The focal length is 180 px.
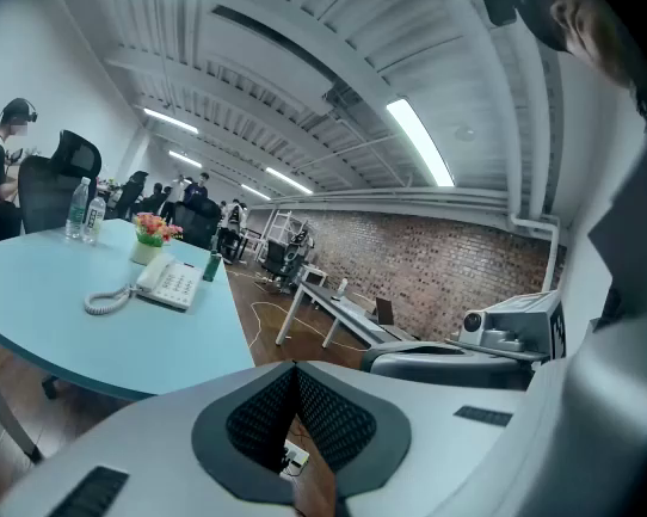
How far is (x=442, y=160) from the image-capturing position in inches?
60.96

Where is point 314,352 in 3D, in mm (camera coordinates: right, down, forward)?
(-86, 1103, 1943)

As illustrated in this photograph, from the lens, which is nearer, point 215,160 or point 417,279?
point 417,279

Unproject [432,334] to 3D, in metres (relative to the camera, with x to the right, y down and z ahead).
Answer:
(1.553, 1.036, 2.243)

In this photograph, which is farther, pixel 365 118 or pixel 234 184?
pixel 234 184

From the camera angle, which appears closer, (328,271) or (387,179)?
(387,179)

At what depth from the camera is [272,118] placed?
96.58 inches

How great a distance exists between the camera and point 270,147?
12.376ft

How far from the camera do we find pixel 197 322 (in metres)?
0.374

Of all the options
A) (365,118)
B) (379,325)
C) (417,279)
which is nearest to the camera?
(379,325)

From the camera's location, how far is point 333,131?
264.5 centimetres

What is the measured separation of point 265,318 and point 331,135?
3072mm

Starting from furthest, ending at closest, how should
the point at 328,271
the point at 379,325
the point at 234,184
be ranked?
the point at 234,184 > the point at 328,271 > the point at 379,325

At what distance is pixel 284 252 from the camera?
350.5 cm

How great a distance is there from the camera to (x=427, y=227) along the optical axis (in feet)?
9.302

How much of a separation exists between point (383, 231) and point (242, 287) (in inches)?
111.08

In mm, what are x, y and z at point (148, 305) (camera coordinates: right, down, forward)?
(-427, 110, 313)

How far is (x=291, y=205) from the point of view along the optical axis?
5.555 meters

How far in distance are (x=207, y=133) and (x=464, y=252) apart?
5397 millimetres

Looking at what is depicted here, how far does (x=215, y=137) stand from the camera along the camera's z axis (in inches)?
128.38

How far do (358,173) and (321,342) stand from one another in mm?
3325

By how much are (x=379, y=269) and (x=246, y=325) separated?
239.6 centimetres

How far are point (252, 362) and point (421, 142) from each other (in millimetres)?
2038
